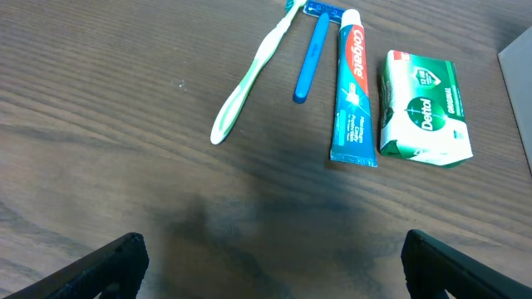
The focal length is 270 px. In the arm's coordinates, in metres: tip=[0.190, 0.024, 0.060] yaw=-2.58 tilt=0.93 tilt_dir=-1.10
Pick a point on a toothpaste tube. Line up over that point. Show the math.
Toothpaste tube: at (352, 149)
Spot straight below the gripper: (251, 261)
Offset right in the image ≈ 0.066 m
Offset up in the image ≈ 0.073 m
Image right, in the arm's axes = (cos(yaw), sin(yaw)) = (cos(-2.58), sin(-2.58)) = (-0.846, -0.533)
Image up, in the arm's axes = (-sin(yaw), cos(yaw)) = (0.533, -0.846)
Move = offset right * image right + offset up * image up = 0.066 * (-0.846, -0.533) + 0.073 * (0.533, -0.846) = (-0.017, -0.097) m
Goal = tip + move = (0.190, 0.024) + (-0.017, -0.097) = (0.173, -0.073) m
Length of the move = sqrt((-0.017)^2 + (-0.097)^2) = 0.098 m
Lined up to begin with (within 0.02 m)? 0.098 >= 0.02, so no
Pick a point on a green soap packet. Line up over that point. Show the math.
Green soap packet: at (424, 128)
Spot straight below the gripper: (251, 261)
Offset right in the image ≈ 0.112 m
Offset up in the image ≈ 0.083 m
Image right, in the arm's axes = (cos(yaw), sin(yaw)) = (cos(-2.58), sin(-2.58)) = (-0.846, -0.533)
Image up, in the arm's axes = (-sin(yaw), cos(yaw)) = (0.533, -0.846)
Move = offset right * image right + offset up * image up = 0.112 * (-0.846, -0.533) + 0.083 * (0.533, -0.846) = (-0.051, -0.130) m
Goal = tip + move = (0.190, 0.024) + (-0.051, -0.130) = (0.139, -0.106) m
Length of the move = sqrt((-0.051)^2 + (-0.130)^2) = 0.140 m
Lined up to begin with (within 0.02 m)? 0.140 >= 0.02, so no
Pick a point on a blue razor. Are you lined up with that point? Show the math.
Blue razor: at (320, 12)
Spot straight below the gripper: (251, 261)
Offset right in the image ≈ 0.055 m
Offset up in the image ≈ 0.215 m
Image right, in the arm's axes = (cos(yaw), sin(yaw)) = (cos(-2.58), sin(-2.58)) = (-0.846, -0.533)
Image up, in the arm's axes = (-sin(yaw), cos(yaw)) = (0.533, -0.846)
Move = offset right * image right + offset up * image up = 0.055 * (-0.846, -0.533) + 0.215 * (0.533, -0.846) = (0.068, -0.211) m
Goal = tip + move = (0.190, 0.024) + (0.068, -0.211) = (0.258, -0.187) m
Length of the move = sqrt(0.068^2 + (-0.211)^2) = 0.222 m
Lined up (within 0.02 m)? 0.222 >= 0.02, so no
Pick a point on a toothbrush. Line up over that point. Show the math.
Toothbrush: at (229, 111)
Spot straight below the gripper: (251, 261)
Offset right in the image ≈ -0.020 m
Offset up in the image ≈ 0.096 m
Image right, in the arm's axes = (cos(yaw), sin(yaw)) = (cos(-2.58), sin(-2.58)) = (-0.846, -0.533)
Image up, in the arm's axes = (-sin(yaw), cos(yaw)) = (0.533, -0.846)
Move = offset right * image right + offset up * image up = -0.020 * (-0.846, -0.533) + 0.096 * (0.533, -0.846) = (0.068, -0.071) m
Goal = tip + move = (0.190, 0.024) + (0.068, -0.071) = (0.258, -0.047) m
Length of the move = sqrt(0.068^2 + (-0.071)^2) = 0.098 m
Lined up to begin with (within 0.02 m)? 0.098 >= 0.02, so no
